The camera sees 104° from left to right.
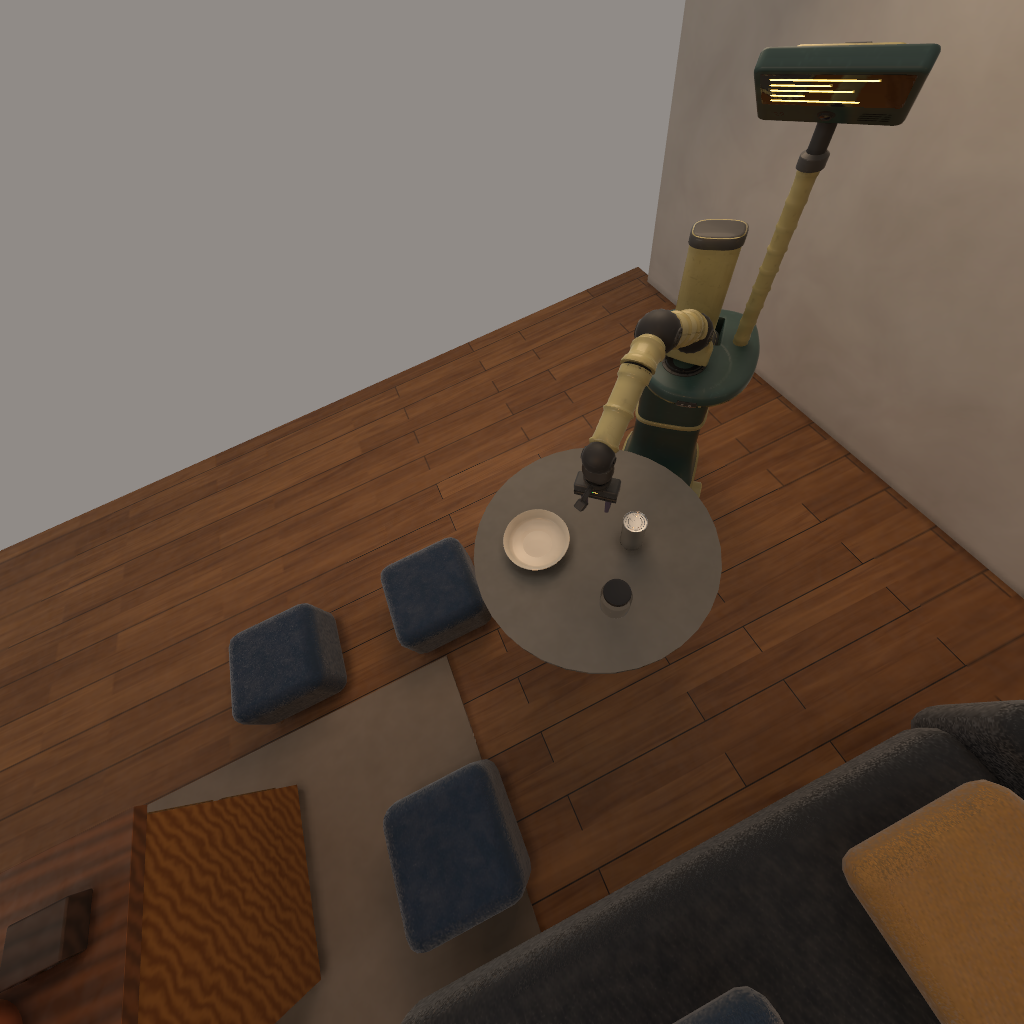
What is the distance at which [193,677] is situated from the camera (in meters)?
2.068

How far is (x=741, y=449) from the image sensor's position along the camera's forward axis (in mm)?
2171

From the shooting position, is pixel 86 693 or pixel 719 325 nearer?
pixel 719 325

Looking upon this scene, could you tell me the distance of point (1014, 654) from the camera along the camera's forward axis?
1.549 meters

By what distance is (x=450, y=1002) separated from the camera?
1.123 m

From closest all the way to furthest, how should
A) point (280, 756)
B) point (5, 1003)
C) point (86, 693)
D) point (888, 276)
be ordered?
point (5, 1003), point (888, 276), point (280, 756), point (86, 693)

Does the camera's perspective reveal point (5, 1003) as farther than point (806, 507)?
No

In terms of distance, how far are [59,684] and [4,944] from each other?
1801mm

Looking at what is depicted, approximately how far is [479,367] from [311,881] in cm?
284.4

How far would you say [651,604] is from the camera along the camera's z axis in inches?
47.08

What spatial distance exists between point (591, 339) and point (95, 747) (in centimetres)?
363.8

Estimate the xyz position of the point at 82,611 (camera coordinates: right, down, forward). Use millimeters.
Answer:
(-2585, 599, 2385)

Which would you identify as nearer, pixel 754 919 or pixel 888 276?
pixel 754 919

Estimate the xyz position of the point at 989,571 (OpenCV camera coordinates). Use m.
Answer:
(2.046, 0.255, 1.698)

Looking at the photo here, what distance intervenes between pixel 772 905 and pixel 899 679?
1054 millimetres

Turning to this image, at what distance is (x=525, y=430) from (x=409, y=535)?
95.5 centimetres

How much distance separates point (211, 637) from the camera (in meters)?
2.160

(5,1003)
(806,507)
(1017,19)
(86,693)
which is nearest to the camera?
(5,1003)

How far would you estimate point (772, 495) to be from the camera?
2018mm

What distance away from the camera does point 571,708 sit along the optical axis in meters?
1.713

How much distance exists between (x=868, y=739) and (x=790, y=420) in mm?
1554

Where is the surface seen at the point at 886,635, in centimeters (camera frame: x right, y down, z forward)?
(155.8, 51.4, 164.9)

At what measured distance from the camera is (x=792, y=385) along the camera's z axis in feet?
7.214
